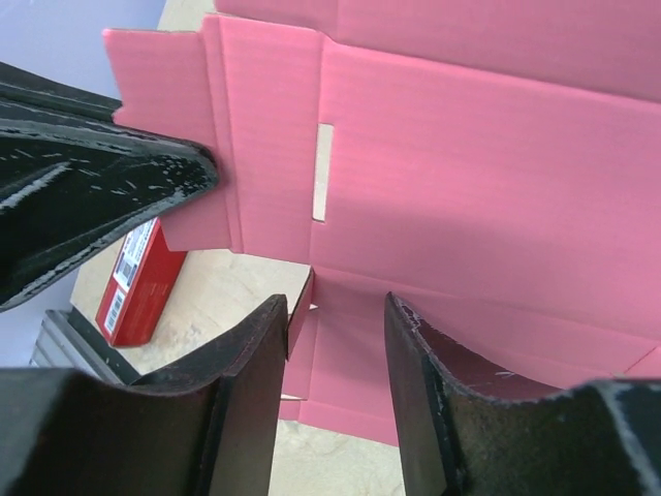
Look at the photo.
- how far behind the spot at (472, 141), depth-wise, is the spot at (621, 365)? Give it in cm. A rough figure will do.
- 5 cm
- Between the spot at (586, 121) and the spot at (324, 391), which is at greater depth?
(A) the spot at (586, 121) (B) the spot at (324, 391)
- (B)
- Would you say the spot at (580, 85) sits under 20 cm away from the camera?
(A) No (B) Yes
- (B)
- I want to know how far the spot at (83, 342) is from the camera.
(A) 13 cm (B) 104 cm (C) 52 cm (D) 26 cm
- (C)
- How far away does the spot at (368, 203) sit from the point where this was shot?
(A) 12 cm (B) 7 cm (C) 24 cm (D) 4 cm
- (A)
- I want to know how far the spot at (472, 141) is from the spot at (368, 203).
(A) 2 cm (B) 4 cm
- (B)
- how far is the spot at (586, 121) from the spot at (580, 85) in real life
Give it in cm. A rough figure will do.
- 1 cm
